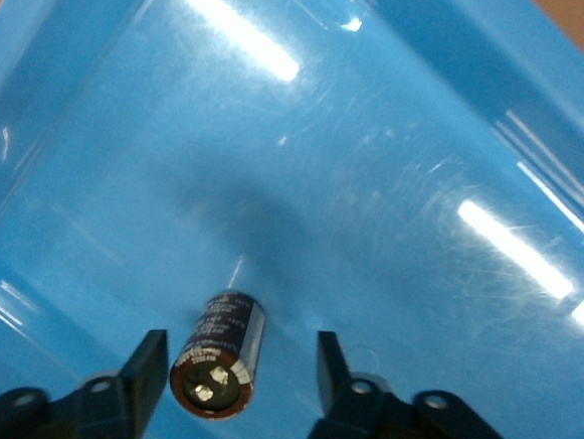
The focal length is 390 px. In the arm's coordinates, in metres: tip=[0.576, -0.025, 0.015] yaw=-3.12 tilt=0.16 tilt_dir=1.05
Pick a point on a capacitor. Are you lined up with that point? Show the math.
Capacitor: pixel (223, 354)
Going straight down, the gripper lands at: (241, 363)
Gap right in the image ≈ -0.003 m
Gap up in the image ≈ 0.020 m
Image right, in the arm's axes = (cos(yaw), sin(yaw)) = (cos(-3.12), sin(-3.12)) = (-1.000, -0.022)
Image up, in the arm's axes = (-sin(yaw), cos(yaw)) = (0.022, -1.000)
Move = gap right * image right + gap up * image up = -0.003 * (-1.000, -0.022) + 0.020 * (0.022, -1.000) = (0.003, -0.020) m
Target = tip + move = (0.576, -0.025) + (0.003, -0.020) = (0.579, -0.045) m
Length of the move = sqrt(0.003^2 + (-0.020)^2) = 0.02022 m
Lined up (within 0.02 m)? 0.02022 >= 0.02, so no
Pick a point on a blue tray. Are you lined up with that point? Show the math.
Blue tray: pixel (393, 171)
Going straight down, the gripper lands at: (241, 363)
Gap right in the image ≈ 0.063 m
Gap up in the image ≈ 0.078 m
Image right, in the arm's axes = (cos(yaw), sin(yaw)) = (cos(-3.12), sin(-3.12)) = (-1.000, -0.022)
Image up, in the arm's axes = (-sin(yaw), cos(yaw)) = (0.022, -1.000)
Move = gap right * image right + gap up * image up = 0.063 * (-1.000, -0.022) + 0.078 * (0.022, -1.000) = (-0.061, -0.079) m
Target = tip + move = (0.576, -0.025) + (-0.061, -0.079) = (0.515, -0.104) m
Length of the move = sqrt((-0.061)^2 + (-0.079)^2) = 0.100 m
Lined up (within 0.02 m)? 0.100 >= 0.02, so no
